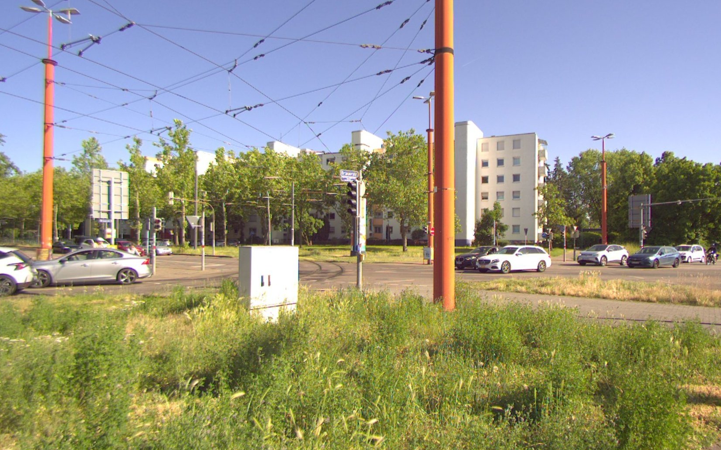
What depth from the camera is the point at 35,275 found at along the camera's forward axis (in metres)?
13.4

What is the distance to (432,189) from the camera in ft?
29.2

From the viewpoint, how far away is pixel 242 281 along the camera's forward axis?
773 centimetres

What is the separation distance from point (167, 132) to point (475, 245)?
42873 millimetres

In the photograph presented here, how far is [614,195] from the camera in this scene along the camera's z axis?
250 ft

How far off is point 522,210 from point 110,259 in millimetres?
65678

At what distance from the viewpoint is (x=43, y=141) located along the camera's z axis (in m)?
21.4

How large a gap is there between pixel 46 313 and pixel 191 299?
2485mm

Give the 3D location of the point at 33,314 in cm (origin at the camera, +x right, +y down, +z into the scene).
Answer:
(-500, 133, 669)

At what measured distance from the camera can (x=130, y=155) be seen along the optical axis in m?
50.9

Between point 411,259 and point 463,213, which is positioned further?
point 463,213

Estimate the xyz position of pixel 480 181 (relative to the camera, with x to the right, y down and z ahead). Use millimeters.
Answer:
(21081, -7282, 74586)

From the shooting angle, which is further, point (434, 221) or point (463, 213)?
point (463, 213)

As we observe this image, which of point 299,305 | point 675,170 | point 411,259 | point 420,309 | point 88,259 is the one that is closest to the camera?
point 420,309

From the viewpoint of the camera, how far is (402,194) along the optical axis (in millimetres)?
53177

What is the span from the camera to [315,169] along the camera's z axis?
67729 mm

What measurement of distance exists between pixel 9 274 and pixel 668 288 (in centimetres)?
1874

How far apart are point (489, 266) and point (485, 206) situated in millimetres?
40964

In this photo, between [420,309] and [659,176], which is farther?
[659,176]

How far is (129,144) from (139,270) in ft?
134

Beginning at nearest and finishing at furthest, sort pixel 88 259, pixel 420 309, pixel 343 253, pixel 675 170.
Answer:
pixel 420 309 < pixel 88 259 < pixel 343 253 < pixel 675 170

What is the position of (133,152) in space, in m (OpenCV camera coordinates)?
(-27.13, -8.31, 52.36)

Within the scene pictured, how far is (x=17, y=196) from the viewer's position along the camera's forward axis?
227 ft
